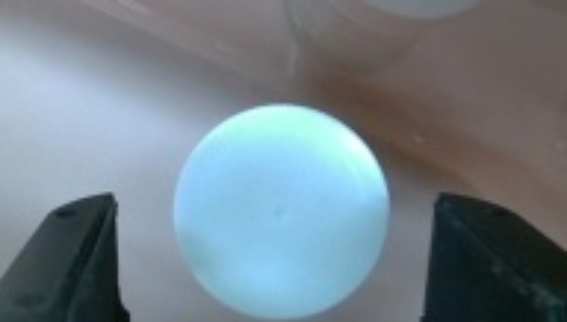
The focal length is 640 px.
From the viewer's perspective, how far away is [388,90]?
175 mm

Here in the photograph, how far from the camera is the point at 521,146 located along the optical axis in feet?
0.59

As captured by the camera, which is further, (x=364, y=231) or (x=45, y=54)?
(x=45, y=54)

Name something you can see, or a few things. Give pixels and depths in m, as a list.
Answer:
- pale round cap [279,211]: 0.121 m

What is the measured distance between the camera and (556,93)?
7.05 inches

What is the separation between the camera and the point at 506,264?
0.08 meters

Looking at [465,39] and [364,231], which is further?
[465,39]

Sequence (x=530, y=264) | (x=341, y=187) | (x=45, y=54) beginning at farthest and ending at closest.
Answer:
1. (x=45, y=54)
2. (x=341, y=187)
3. (x=530, y=264)

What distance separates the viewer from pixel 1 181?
16.8cm

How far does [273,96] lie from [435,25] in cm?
4.6

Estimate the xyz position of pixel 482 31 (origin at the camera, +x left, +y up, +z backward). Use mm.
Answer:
(-52, 34, -177)

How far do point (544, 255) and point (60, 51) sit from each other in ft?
0.44

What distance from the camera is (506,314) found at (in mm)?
84

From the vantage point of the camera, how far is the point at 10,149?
0.17 meters

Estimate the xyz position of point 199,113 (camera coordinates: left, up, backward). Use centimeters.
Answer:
(2.3, 1.3, -17.3)

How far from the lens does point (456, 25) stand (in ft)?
0.58

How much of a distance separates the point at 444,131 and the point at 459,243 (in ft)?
0.28
